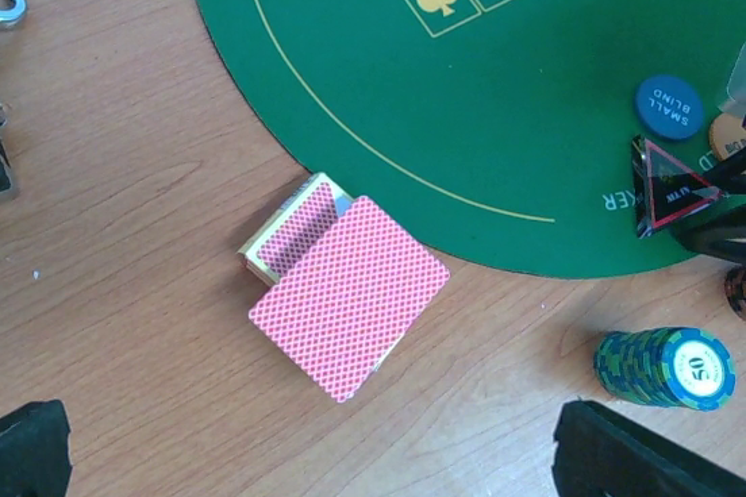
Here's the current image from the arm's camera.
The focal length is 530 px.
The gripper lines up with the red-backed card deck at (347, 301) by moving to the right.
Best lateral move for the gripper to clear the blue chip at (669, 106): left.
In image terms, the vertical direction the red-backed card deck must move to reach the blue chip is up.
